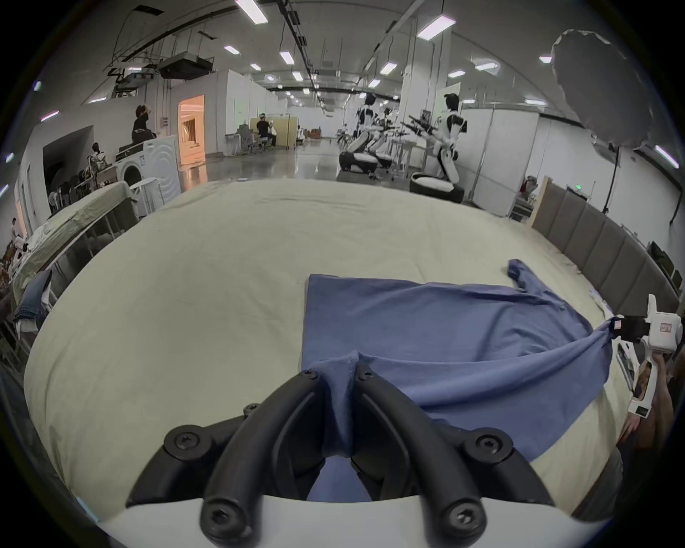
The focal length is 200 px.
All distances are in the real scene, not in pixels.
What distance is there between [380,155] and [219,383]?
5.166 metres

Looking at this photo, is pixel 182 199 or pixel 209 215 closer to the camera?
pixel 209 215

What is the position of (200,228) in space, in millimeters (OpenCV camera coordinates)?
(-361, -118, 424)

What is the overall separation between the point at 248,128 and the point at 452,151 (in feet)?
19.320

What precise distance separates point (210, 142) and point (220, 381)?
7776 millimetres

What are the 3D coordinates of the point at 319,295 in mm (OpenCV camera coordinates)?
(-32, 29, 279)

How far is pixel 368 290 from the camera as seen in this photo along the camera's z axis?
0.969ft

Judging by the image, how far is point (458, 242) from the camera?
498mm

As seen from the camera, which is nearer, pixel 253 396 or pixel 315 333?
pixel 253 396

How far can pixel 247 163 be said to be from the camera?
419.3 cm

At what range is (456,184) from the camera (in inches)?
88.08

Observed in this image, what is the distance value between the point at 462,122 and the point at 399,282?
8.376 feet

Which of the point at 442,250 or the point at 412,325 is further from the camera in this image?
the point at 442,250

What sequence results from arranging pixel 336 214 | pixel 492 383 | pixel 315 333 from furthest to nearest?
1. pixel 336 214
2. pixel 315 333
3. pixel 492 383

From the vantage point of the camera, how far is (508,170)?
1.990 metres

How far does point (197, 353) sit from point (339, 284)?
0.214m

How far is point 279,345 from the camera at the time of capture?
0.215 m

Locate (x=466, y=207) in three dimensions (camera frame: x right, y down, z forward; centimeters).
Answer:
(63.3, -34.7, 87.7)

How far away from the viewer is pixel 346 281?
30.9 centimetres

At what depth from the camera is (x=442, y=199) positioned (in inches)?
88.27

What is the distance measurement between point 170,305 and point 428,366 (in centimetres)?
34.7

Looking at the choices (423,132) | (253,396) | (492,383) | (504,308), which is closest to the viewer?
(492,383)

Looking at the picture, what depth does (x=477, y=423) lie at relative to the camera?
11.9 centimetres
